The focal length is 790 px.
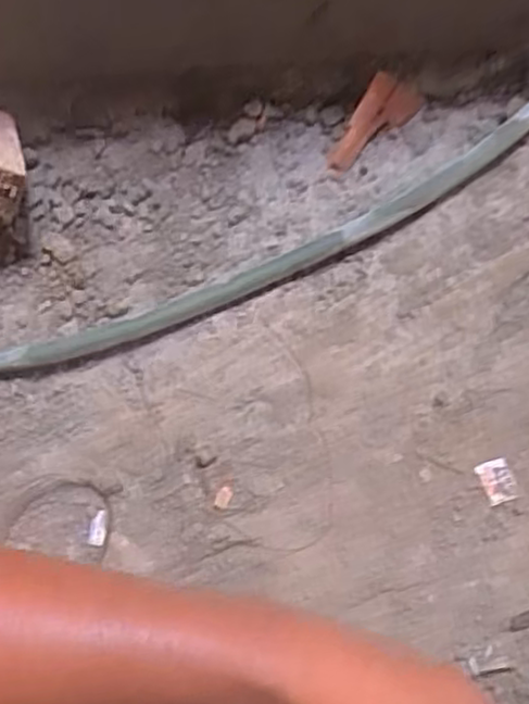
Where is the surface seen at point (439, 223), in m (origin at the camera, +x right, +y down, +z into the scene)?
(0.166, -0.119, 0.783)

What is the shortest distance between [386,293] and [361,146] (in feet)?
0.495

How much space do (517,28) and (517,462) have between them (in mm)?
404

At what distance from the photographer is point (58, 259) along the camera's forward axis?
2.521 feet

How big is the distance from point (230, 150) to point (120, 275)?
16.8 centimetres

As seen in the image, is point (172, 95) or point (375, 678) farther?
point (172, 95)

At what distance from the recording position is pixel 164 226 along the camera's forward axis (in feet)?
2.577

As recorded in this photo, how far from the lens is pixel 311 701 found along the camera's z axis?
23.4 cm

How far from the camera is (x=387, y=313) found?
761 mm

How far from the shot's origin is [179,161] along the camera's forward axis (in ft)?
2.648

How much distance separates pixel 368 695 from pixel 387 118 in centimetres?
66.8

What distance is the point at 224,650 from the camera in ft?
0.764

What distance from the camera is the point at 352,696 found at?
9.49 inches

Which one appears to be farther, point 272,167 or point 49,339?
point 272,167

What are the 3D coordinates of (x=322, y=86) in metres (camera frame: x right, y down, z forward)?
(0.055, -0.257, 0.824)

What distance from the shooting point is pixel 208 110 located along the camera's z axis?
834 mm

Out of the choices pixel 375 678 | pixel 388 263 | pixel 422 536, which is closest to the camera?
pixel 375 678

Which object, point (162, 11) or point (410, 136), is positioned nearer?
point (162, 11)

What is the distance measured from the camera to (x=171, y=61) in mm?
780

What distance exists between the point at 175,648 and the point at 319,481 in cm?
48.8

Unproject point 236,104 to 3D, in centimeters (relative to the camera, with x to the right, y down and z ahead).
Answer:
(-2.9, -24.1, 82.5)

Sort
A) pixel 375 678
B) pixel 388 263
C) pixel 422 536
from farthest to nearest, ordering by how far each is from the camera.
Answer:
pixel 388 263 → pixel 422 536 → pixel 375 678

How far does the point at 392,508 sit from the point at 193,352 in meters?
0.234
